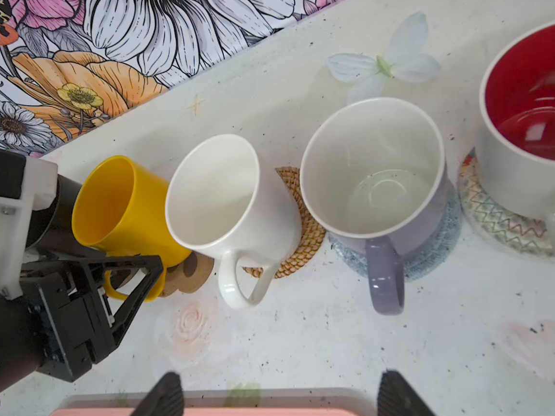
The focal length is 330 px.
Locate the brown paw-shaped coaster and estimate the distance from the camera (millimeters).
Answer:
[193, 270], 343 millimeters

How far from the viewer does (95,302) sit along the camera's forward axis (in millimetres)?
217

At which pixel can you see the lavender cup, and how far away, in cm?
(377, 168), 27.2 cm

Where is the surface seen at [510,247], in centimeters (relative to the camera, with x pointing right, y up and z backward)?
(15.7, -2.5, -21.8)

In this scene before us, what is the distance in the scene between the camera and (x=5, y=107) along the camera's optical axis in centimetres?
55.4

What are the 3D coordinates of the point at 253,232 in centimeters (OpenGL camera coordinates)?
(-1.6, -1.6, -22.0)

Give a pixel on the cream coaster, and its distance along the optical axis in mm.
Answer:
[498, 219], 228 mm

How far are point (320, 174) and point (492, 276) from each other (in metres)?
0.136

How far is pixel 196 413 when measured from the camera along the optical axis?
0.287 meters

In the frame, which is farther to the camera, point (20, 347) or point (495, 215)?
point (495, 215)

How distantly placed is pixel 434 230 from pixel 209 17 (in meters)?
0.379

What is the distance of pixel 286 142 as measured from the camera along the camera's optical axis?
1.153 ft

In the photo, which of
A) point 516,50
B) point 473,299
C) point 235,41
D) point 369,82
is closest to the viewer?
point 516,50

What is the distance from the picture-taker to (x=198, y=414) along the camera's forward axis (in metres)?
0.286

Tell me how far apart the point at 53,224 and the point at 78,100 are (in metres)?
0.316

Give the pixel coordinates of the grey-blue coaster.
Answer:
[437,243]

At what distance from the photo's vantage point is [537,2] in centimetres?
27.2

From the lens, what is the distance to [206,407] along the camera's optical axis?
293mm

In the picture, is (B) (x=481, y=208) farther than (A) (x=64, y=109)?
No

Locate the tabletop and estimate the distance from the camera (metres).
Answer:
(477, 349), 0.215 metres

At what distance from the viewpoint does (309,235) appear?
29.6cm

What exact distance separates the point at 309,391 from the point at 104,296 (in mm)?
167
